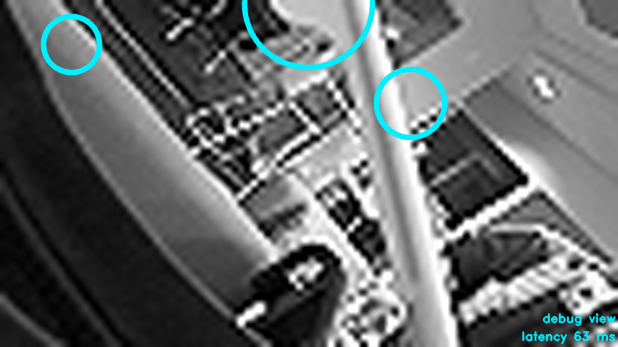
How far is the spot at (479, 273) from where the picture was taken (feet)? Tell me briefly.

That's 4.6ft.

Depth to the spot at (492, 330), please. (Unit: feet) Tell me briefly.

Estimated at 4.3ft.

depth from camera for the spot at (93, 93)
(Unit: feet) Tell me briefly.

I'd estimate 3.8ft.

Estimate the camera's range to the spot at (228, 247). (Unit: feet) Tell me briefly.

The depth is 4.3ft.

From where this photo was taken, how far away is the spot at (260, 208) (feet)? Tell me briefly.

It's about 7.5ft away.

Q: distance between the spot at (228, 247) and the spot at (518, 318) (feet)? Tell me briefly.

Close to 2.2ft.

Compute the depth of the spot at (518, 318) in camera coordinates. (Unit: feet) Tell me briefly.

The depth is 4.2ft.

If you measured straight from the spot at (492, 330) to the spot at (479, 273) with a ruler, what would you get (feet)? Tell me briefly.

It's about 0.5ft.

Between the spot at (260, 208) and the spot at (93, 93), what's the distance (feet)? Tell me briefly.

About 3.9ft apart.

